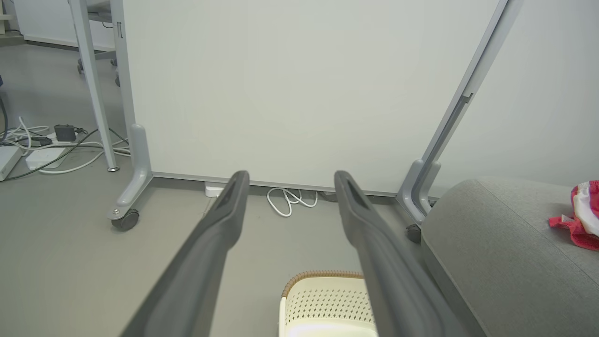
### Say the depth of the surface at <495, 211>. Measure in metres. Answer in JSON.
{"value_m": 0.487}

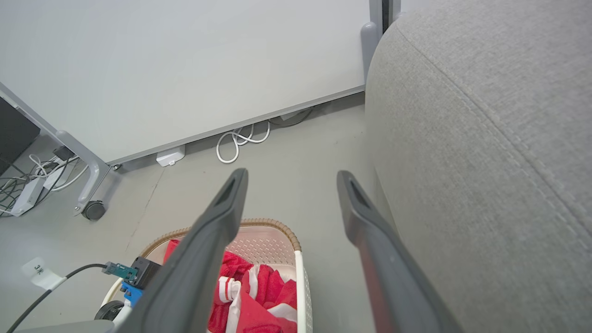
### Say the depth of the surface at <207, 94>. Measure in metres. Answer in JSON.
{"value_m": 0.636}

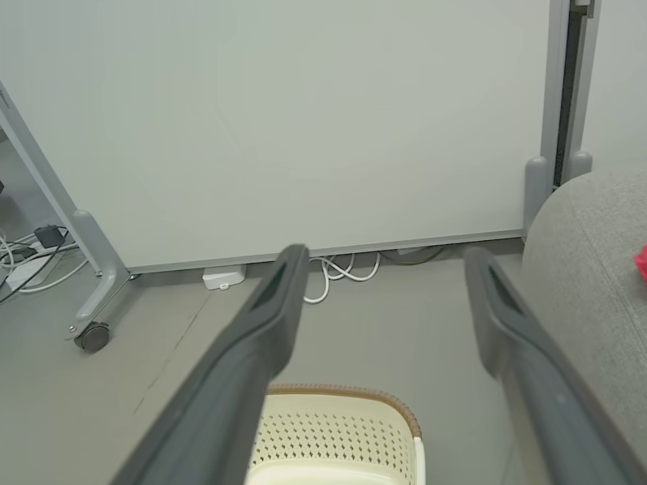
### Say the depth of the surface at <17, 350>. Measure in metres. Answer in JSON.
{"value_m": 0.992}

